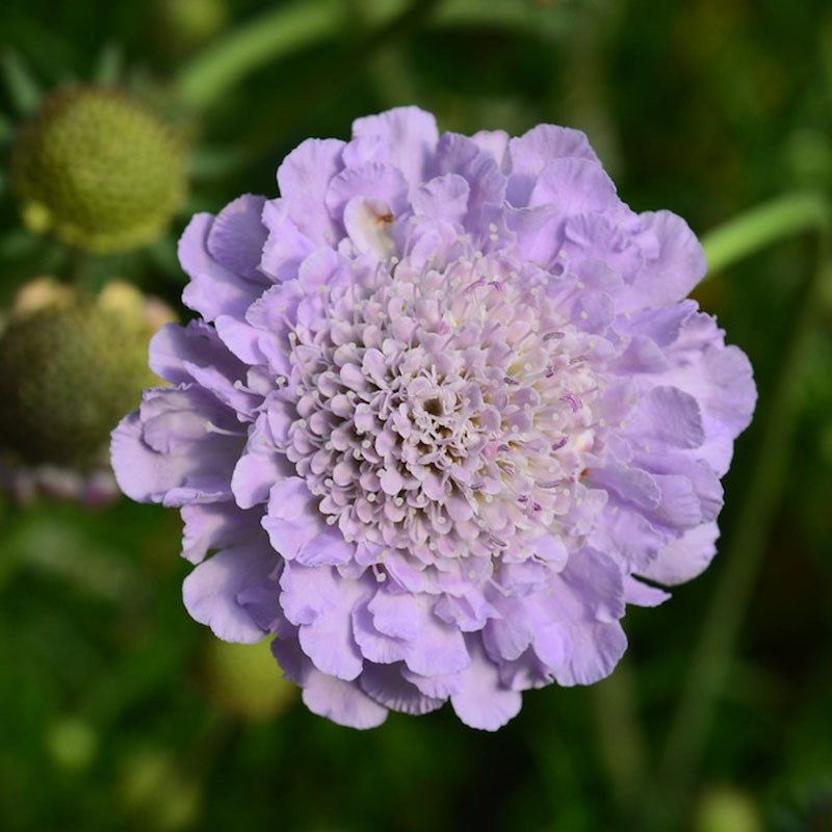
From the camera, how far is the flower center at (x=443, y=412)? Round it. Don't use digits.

Sixteen centimetres.

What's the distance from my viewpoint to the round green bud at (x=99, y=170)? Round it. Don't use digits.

Twenty centimetres.

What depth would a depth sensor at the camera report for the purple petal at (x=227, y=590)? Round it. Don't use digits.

Sixteen centimetres.

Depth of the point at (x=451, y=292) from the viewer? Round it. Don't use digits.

Sixteen centimetres.

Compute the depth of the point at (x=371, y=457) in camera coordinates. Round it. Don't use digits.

Sixteen centimetres.

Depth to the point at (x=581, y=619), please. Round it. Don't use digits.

Sixteen centimetres.

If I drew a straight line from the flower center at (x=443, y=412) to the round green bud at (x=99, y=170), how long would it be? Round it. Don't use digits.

Six centimetres.

